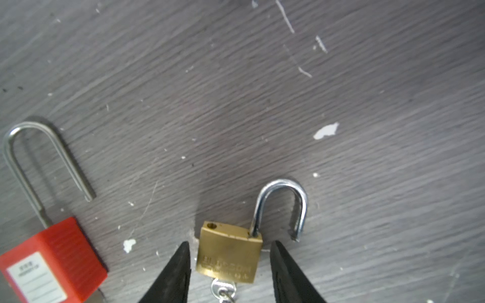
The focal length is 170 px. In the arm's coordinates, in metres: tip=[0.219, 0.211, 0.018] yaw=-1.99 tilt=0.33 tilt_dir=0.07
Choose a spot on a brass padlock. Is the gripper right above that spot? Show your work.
Brass padlock: pixel (227, 251)
Where the gripper would land: (229, 250)
Gap right in the image ≈ -0.001 m
Gap up in the image ≈ 0.000 m
Image right, in the arm's axes = (cos(yaw), sin(yaw)) = (cos(-1.99), sin(-1.99)) = (-0.407, -0.913)
Image up, in the arm's axes = (-sin(yaw), cos(yaw)) = (0.913, -0.407)
Move = gap right · image right + gap up · image up = -0.001 · (-0.407, -0.913) + 0.000 · (0.913, -0.407) = (0.000, 0.001) m
Target = tip + move = (0.219, 0.211) + (0.000, 0.001) = (0.219, 0.212) m
Distance to move = √(0.000² + 0.001²) = 0.001 m
Lined up (within 0.02 m)? 0.001 < 0.02, so yes
